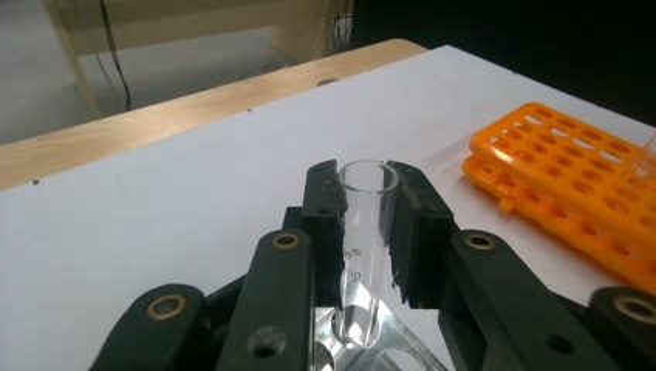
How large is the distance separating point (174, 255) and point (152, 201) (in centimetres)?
6.0

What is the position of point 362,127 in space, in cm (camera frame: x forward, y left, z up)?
(36.8, -4.0, 6.2)

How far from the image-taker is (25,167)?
11.93 inches

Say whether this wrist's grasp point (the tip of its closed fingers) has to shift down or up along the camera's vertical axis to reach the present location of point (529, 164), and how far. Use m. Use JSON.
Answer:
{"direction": "up", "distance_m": 0.022}

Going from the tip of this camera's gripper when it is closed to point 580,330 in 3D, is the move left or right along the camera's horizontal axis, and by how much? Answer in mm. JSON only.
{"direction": "right", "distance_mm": 28}

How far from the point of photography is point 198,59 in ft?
6.243

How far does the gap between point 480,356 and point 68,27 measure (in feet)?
4.993

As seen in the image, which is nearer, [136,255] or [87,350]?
[87,350]

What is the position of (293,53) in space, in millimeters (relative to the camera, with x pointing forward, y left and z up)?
(1985, 196, 779)

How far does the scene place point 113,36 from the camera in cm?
122.6

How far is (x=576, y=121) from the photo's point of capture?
0.316 metres

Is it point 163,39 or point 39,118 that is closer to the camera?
point 163,39

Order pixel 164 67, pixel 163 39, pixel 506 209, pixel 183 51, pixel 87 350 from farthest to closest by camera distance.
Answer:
pixel 183 51, pixel 164 67, pixel 163 39, pixel 506 209, pixel 87 350

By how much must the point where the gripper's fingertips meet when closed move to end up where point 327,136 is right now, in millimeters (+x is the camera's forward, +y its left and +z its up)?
(237, 10, 56)

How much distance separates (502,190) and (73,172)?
1.184 feet

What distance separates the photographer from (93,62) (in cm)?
130.7

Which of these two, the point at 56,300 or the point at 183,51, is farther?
the point at 183,51

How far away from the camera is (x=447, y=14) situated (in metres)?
1.208

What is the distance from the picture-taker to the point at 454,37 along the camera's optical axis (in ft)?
4.002

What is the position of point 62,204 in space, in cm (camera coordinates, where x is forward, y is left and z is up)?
(25.5, 20.2, -1.6)

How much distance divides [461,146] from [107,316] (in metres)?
0.338

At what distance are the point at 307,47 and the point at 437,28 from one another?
0.825 metres

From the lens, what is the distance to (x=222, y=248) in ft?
0.780

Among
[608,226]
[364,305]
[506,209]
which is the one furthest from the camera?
[506,209]

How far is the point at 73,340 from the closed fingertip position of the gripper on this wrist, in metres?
0.185

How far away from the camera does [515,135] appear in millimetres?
295

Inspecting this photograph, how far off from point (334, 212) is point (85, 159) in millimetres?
332
